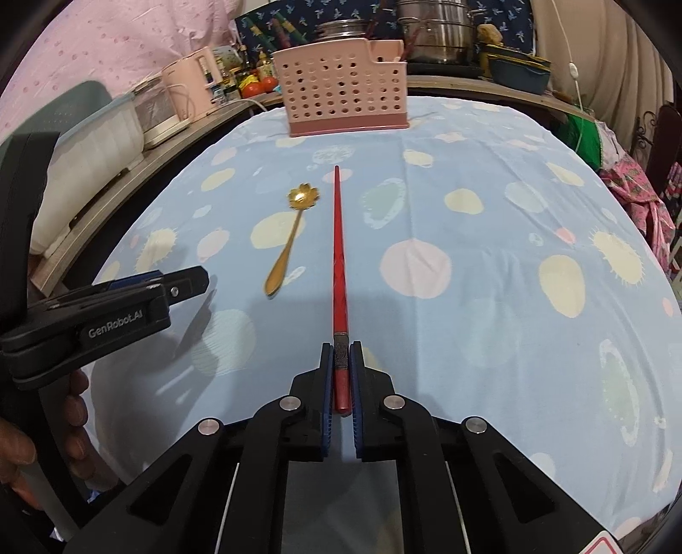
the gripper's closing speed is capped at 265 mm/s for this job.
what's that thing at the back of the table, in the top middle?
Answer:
it's a pink plastic basket with holes in its side.
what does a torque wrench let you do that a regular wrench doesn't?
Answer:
it lets you tighten a bolt to a specific torque.
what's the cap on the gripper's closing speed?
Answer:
it's capped at 265 mm/s.
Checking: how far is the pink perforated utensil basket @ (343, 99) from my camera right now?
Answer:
30.9cm
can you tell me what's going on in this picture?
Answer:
a black gripper is over a table with a pale blue patterned cloth, with a thin red stick between its jaws, a gold utensil nearby and a pink basket at the back.
